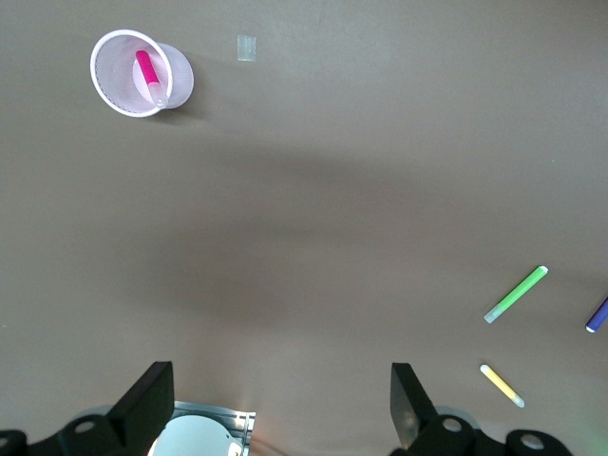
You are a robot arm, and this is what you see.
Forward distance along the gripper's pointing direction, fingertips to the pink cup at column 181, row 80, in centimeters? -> 31.6 centimeters
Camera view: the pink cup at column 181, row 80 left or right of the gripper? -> left
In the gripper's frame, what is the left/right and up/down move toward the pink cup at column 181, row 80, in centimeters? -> left 14.7 centimeters and up 22.6 centimeters
